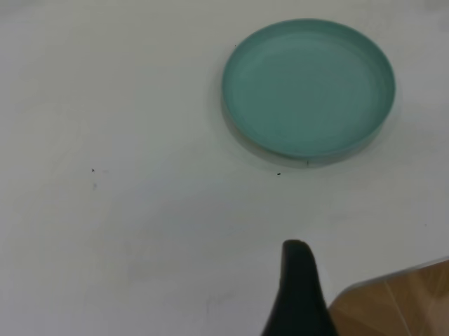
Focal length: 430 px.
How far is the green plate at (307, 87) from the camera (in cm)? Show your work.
Actual size ≈ 19.8 cm
Edges: (222, 88), (394, 88)
Size in the image = 394 - 222 = 172 px
Distance from the camera = focal length * actual size / size in the image = 430 * 19.8 / 172 = 49.5 cm
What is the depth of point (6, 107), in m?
0.552
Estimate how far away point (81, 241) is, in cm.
46.2
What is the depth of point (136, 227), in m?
0.464
